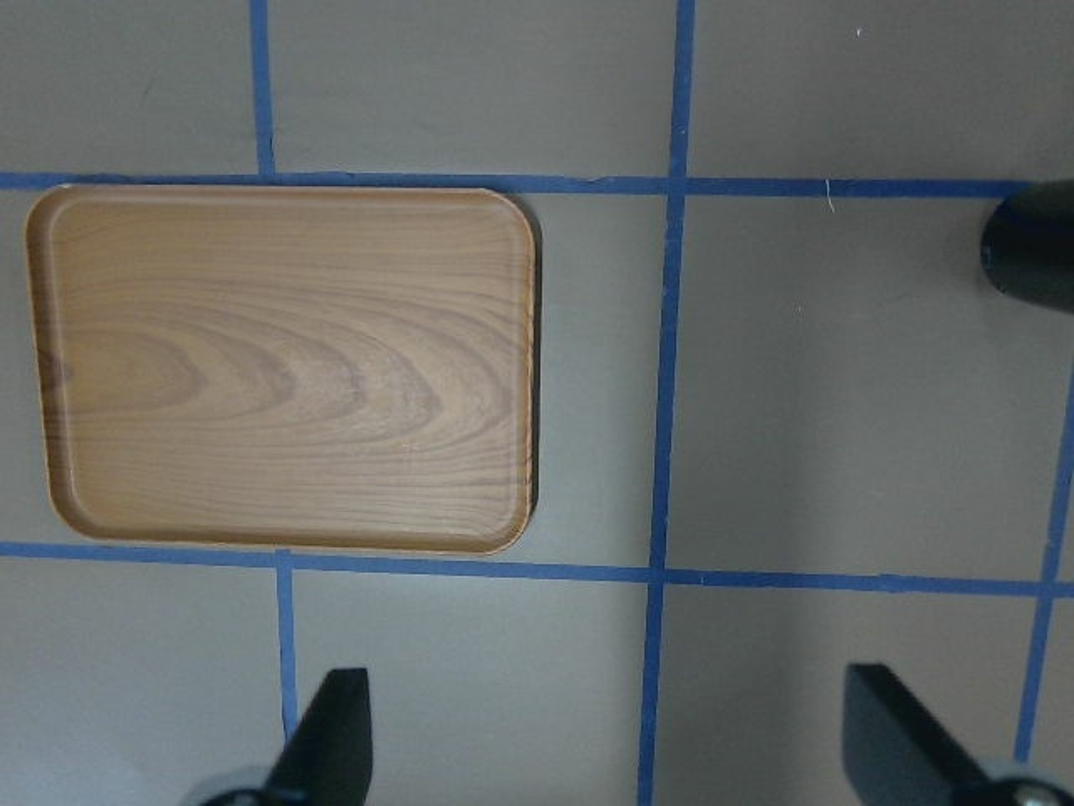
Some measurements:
> How broad is the wooden tray? Use mm.
311
> How far off is the wooden tray from whoever took this picture? Use mm.
482
